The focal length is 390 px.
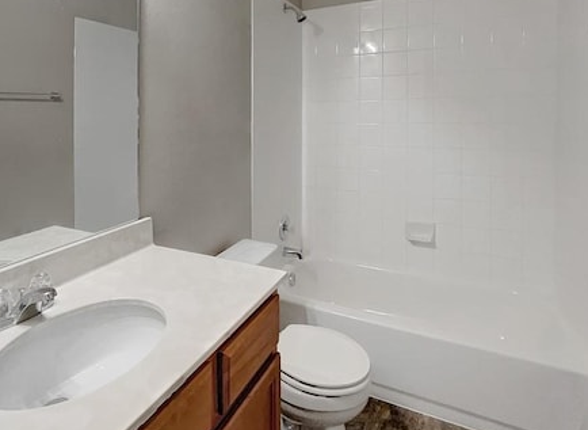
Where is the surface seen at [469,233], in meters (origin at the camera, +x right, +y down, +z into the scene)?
(1.03, 0.10, 2.45)

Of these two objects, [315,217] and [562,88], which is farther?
[315,217]

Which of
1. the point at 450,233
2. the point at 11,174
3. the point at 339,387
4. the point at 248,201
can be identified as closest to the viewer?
the point at 11,174

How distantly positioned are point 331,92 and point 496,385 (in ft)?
6.11

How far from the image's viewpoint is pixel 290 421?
62.1 inches

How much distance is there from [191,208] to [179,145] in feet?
0.89

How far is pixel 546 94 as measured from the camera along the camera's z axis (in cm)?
219

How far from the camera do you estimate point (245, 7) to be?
191 centimetres

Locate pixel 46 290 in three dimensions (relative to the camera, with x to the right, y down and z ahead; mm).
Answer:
(-580, 176, 876)

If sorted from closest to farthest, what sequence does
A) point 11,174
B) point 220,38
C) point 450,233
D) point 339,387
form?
point 11,174
point 339,387
point 220,38
point 450,233

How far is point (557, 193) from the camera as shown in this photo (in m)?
2.22

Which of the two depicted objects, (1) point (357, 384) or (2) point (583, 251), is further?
(2) point (583, 251)

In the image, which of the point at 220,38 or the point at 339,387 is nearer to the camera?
the point at 339,387

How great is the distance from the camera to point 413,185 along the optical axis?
8.29ft

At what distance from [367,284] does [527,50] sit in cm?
161

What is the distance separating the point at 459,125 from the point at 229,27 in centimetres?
145

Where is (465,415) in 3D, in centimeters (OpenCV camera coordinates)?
(73, 87, 185)

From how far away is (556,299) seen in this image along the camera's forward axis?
225 cm

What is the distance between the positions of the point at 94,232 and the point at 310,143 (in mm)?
1844

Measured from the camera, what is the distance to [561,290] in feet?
7.14

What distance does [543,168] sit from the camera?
88.6 inches

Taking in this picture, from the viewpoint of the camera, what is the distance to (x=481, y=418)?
5.98ft

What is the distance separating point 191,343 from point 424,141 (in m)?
2.09
